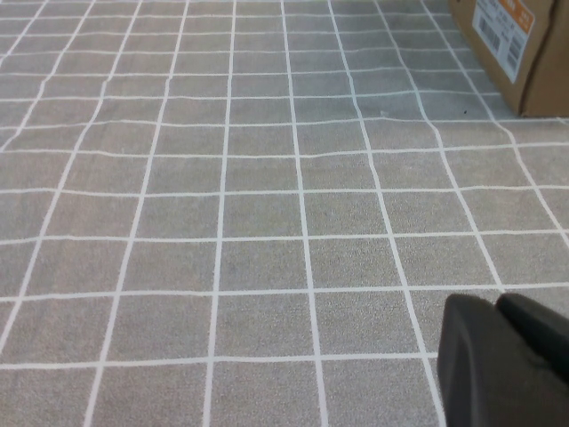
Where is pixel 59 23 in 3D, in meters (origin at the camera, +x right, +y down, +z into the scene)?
(-0.215, -0.195, 0.525)

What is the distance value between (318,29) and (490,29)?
0.503ft

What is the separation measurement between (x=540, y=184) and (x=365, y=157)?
109 mm

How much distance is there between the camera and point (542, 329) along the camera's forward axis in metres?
0.10

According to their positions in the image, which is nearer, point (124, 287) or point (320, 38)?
point (124, 287)

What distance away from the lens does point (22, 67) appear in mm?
460

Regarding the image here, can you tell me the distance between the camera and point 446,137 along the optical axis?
377 millimetres

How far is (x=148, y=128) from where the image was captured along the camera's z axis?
1.279 feet

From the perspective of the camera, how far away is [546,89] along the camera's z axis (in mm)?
378

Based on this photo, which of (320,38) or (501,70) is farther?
(320,38)

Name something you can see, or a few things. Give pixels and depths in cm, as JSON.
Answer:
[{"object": "orange label", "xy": [524, 44], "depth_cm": 37.8}]

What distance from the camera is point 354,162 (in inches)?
14.07

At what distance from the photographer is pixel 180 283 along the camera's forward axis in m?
0.28

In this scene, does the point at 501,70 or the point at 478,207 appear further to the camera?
the point at 501,70

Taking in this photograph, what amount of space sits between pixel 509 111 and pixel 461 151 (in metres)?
0.07

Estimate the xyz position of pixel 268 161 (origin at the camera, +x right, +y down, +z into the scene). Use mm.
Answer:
(-8, -43, 359)

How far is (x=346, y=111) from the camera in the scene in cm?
40.3

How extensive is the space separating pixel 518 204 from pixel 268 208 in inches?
5.91
